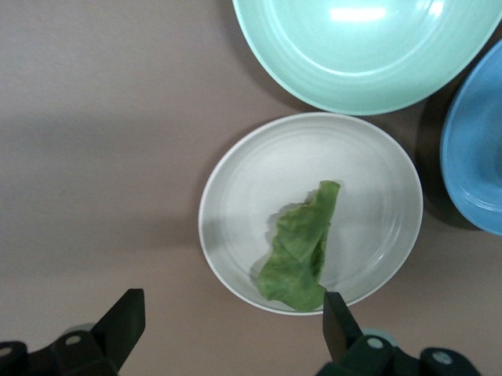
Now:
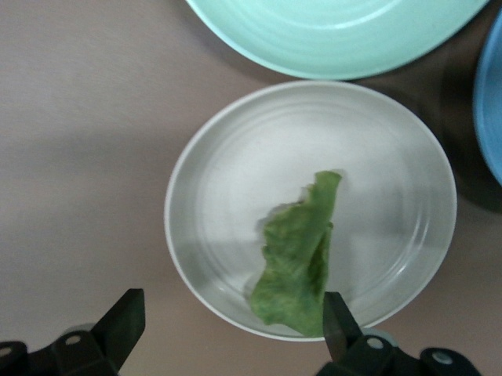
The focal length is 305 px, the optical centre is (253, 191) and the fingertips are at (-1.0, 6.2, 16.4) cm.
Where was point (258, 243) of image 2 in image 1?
[269, 233]
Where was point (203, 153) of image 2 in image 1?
[236, 158]
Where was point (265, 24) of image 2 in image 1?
[298, 64]
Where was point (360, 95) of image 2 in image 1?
[364, 127]
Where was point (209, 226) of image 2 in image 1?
[229, 216]
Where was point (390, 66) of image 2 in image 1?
[388, 110]
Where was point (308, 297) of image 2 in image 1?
[308, 278]
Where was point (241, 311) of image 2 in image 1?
[247, 288]
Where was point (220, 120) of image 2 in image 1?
[256, 135]
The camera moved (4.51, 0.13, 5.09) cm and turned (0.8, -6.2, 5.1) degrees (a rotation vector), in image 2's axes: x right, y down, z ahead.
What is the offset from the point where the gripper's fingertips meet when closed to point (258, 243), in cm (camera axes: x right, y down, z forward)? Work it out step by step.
Same point in image 1: (269, 233)
Lens distortion: small
Without the rotation = (269, 233) rotated by (-0.8, 6.2, -5.1) degrees = (306, 235)
Parallax in x = 306 - 258 = 48 px
Pixels from centre = 306 - 253 = 53 px
Depth = (focal length * move right - pixels from centre * move ahead) / parallax = (305 * 4.51 - 53 * 5.09) / 48 = (1375.55 - 269.77) / 48 = 1105.78 / 48 = 23.0 cm
Right of the camera = (x - centre x) * depth / focal length = (258 - 253) * 23.0 / 305 = 0.4 cm
Down from the camera = (y - centre y) * depth / focal length = (243 - 191) * 23.0 / 305 = 3.9 cm
Offset = (right, down, depth) - fingertips = (0.4, 3.9, 23.0) - (-1.0, 6.2, 16.4) = (1.4, -2.3, 6.6) cm
Between the fingers? no
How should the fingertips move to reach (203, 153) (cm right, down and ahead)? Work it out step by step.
Same point in image 1: (236, 158)
Lens distortion: small
Without the rotation = (236, 158) rotated by (-0.8, 6.2, -5.1) degrees = (266, 162)
Parallax in x = 266 - 203 = 63 px
Pixels from centre = 266 - 253 = 13 px
Depth = (focal length * move right - pixels from centre * move ahead) / parallax = (305 * 4.51 - 13 * 5.09) / 63 = (1375.55 - 66.17) / 63 = 1309.38 / 63 = 20.8 cm
Right of the camera = (x - centre x) * depth / focal length = (203 - 253) * 20.8 / 305 = -3.4 cm
Down from the camera = (y - centre y) * depth / focal length = (153 - 191) * 20.8 / 305 = -2.6 cm
Offset = (right, down, depth) - fingertips = (-3.4, -2.6, 20.8) - (-1.0, 6.2, 16.4) = (-2.4, -8.8, 4.4) cm
Between the fingers? no
